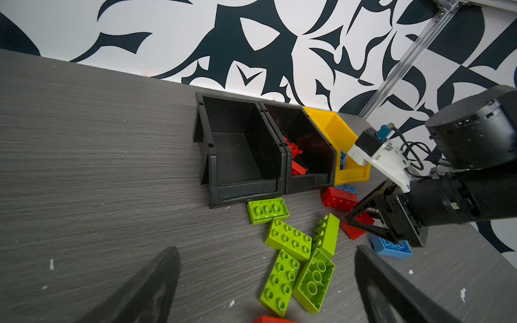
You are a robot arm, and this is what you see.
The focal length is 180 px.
(1) If only the left half of the picture were kept, would the stray blue brick at pixel (385, 248) be cropped out?
Solution: Yes
(2) Zoomed in at the top of this image and scrolling down, which of the blue lego at pixel (343, 159) or the stray blue brick at pixel (385, 248) comes into view first?
Solution: The blue lego
